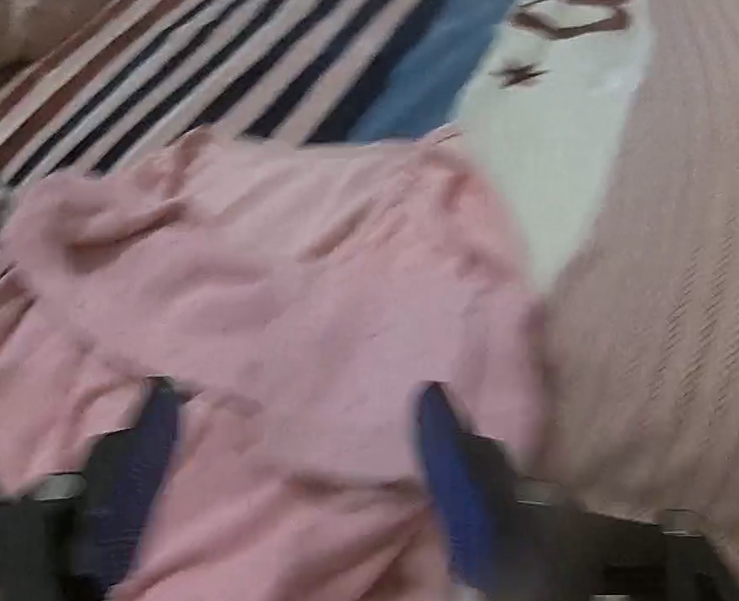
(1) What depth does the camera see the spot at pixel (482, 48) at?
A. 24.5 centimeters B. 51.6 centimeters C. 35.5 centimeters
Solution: C
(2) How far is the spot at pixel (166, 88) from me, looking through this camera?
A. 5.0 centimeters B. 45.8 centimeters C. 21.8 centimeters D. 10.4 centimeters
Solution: B
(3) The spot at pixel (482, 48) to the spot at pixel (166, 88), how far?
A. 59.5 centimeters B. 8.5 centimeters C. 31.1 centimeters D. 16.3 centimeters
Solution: C
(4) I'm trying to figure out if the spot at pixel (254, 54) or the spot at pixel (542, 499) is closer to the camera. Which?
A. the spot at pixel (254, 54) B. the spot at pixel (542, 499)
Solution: B
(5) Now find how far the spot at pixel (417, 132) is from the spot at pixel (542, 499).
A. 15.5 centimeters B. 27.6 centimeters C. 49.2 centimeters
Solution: B
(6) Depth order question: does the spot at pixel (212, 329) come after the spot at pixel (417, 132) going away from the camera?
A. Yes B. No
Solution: B
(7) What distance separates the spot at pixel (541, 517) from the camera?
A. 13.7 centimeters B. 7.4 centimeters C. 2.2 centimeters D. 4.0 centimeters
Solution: B
